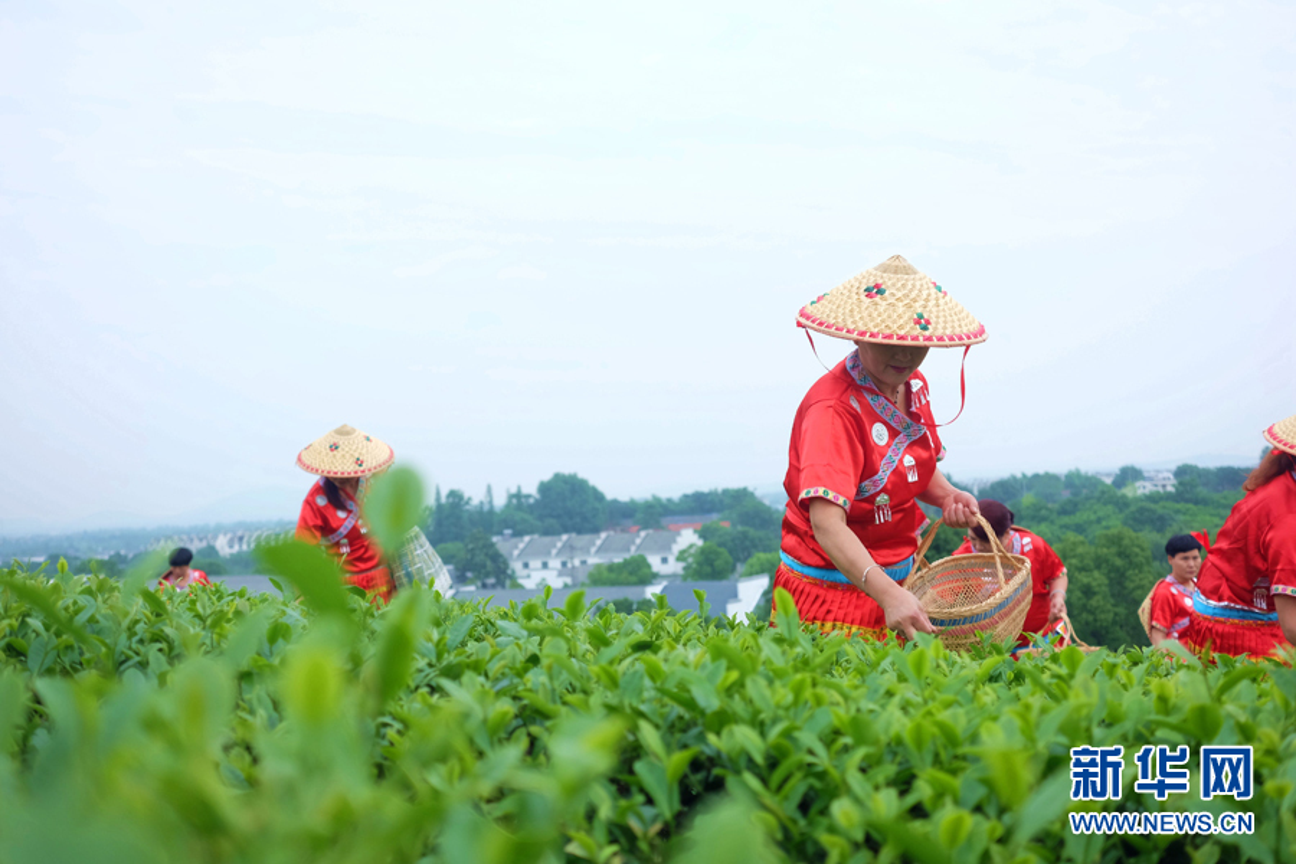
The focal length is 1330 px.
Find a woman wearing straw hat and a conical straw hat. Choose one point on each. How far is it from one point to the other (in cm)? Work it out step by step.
Woman wearing straw hat: pixel (870, 454), depth ≈ 318.4 cm
Conical straw hat: pixel (892, 310), depth ≈ 311.9 cm
Offset across the image ≈ 34.0 cm
Depth offset = 318.4 - 311.9 = 6.5 cm
Straight-line distance = √(offset across the image² + depth offset²) = √(34.0² + 6.5²) = 34.6 cm
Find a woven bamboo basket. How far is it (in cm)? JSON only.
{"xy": [972, 592], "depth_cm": 351.6}
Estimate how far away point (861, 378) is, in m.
3.221
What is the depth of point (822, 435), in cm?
310.1
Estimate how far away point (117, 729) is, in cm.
163.6
